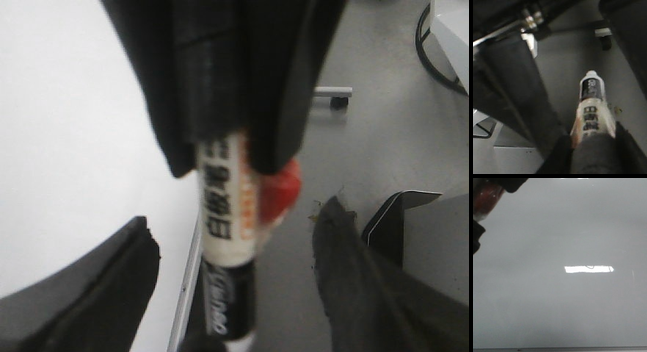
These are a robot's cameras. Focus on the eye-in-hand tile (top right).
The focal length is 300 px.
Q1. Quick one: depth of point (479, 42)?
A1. Roughly 13.5 centimeters

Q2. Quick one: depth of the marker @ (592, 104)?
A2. Roughly 13.9 centimeters

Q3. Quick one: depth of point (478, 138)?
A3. Roughly 55.1 centimeters

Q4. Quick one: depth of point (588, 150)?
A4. Roughly 9.8 centimeters

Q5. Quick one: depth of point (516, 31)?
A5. Roughly 13.7 centimeters

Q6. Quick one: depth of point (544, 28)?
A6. Roughly 13.4 centimeters

